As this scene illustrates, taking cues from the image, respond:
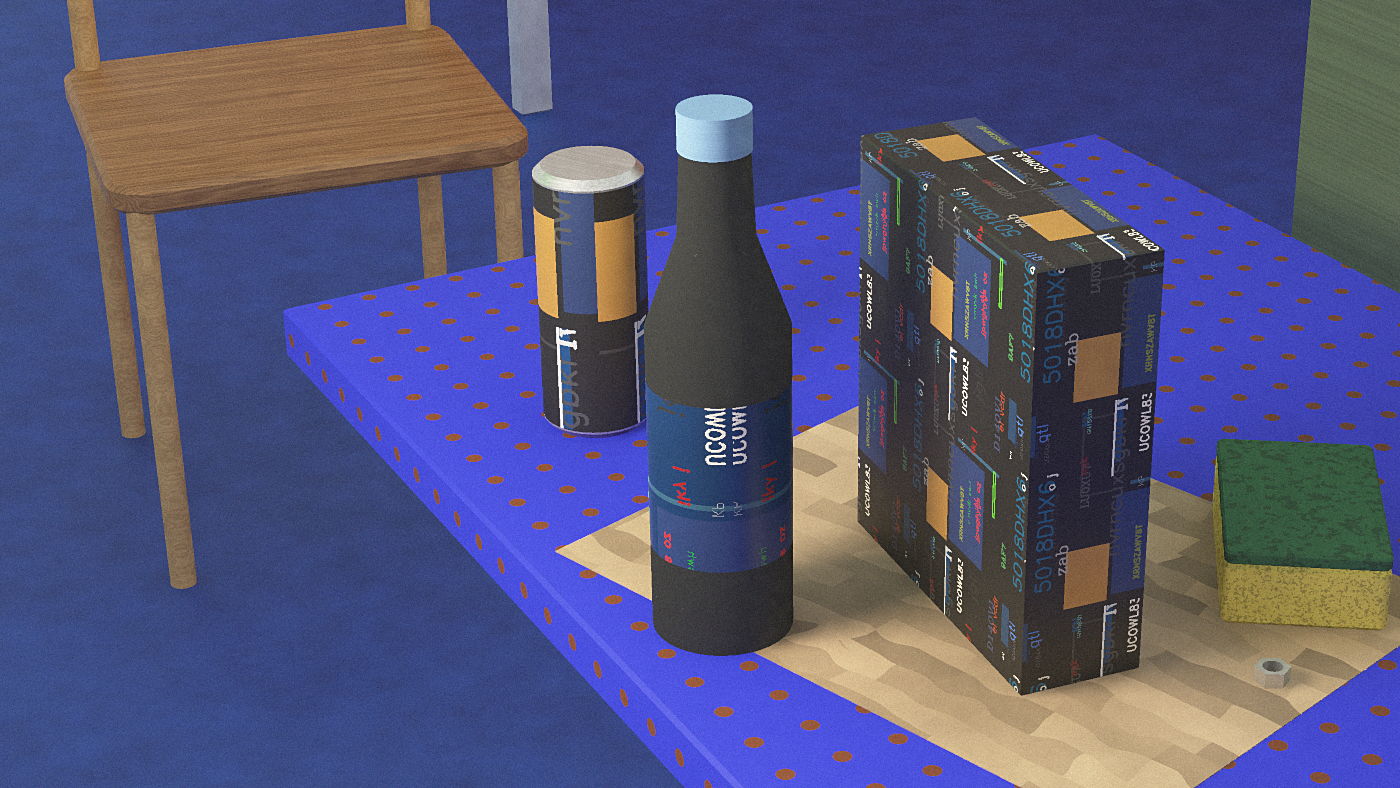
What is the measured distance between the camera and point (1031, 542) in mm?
1057

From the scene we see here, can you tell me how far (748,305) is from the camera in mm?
1060

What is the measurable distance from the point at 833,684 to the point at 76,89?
2039 mm

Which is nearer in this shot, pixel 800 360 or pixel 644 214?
pixel 644 214

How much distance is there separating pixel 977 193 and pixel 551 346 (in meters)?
0.28

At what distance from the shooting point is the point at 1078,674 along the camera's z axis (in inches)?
43.07

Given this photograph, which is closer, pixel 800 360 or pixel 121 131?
pixel 800 360

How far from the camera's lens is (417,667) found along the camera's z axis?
2.73m

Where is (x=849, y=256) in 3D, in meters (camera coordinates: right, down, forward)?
(0.083, -0.077, 1.499)

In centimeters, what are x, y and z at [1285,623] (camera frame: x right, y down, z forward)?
(24.6, 9.7, 113.1)

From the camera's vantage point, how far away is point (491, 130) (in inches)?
110.43

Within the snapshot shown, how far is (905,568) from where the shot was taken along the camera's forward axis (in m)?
1.18

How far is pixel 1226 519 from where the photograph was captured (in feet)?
3.76

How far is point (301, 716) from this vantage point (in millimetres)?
2647

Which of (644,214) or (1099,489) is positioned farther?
(644,214)

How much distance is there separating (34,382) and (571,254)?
87.60 inches

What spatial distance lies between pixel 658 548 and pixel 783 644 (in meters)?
0.07
